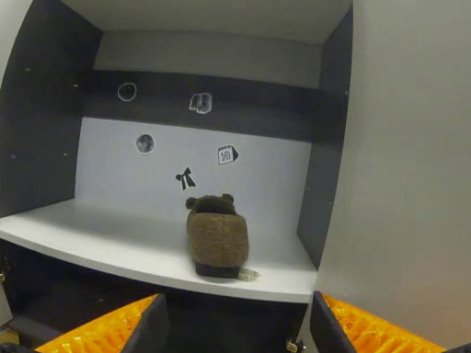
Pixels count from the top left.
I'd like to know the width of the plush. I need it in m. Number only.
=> 0.069
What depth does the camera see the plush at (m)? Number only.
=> 0.325
